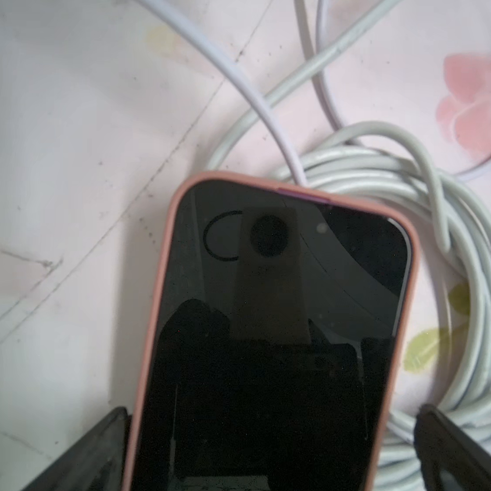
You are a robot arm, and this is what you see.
Query: Compute the lateral displacement of the pink-cased phone near (345, 203) from the center of the fingertips. (in m) Format: JSON Count left as positive.
Result: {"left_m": -0.021}
Query: how much further forward from the fingertips to the pink-cased phone near (345, 203)
(in m) Format: JSON
Result: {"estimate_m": 0.020}
